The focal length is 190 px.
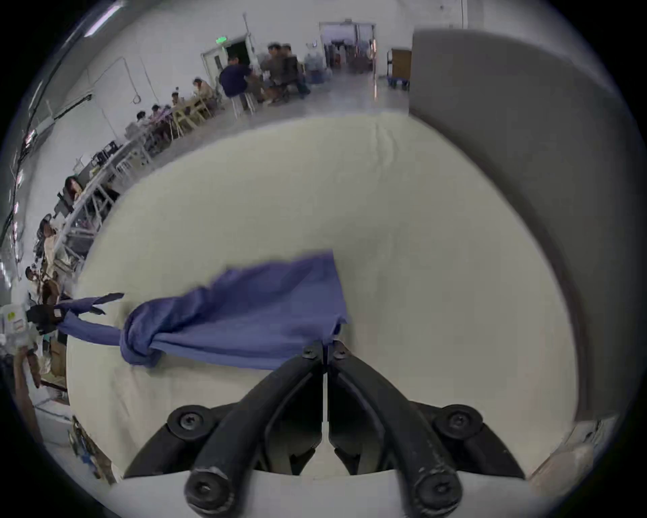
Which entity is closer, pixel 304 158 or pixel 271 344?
pixel 271 344

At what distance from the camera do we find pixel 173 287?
1.076 ft

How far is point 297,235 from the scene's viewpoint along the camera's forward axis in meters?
0.353

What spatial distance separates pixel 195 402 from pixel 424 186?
631 mm

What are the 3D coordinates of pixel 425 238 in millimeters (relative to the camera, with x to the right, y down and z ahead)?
(188, -38, 319)

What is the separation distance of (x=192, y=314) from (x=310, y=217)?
0.964 ft

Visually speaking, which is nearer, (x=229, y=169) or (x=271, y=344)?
(x=271, y=344)

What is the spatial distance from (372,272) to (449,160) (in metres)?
0.454

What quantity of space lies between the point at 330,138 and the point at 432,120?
20.76 inches

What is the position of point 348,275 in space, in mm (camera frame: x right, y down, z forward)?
(40, 26, 301)

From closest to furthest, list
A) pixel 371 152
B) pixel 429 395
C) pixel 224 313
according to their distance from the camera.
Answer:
1. pixel 429 395
2. pixel 224 313
3. pixel 371 152

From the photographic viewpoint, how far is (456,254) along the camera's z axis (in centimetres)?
29.5

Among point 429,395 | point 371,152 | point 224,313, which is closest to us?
point 429,395

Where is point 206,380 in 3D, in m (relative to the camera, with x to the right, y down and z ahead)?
(-0.190, 0.198, 0.232)

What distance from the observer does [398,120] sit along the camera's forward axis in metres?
0.607

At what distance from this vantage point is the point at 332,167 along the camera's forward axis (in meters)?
0.459

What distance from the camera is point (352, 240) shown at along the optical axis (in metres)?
0.334

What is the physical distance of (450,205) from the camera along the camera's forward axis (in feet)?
1.162

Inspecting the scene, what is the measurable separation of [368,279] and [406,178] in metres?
0.288

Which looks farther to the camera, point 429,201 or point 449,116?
point 449,116

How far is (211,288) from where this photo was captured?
0.311 metres

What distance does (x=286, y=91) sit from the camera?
268.9 centimetres

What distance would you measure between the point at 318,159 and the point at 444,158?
15.02 inches
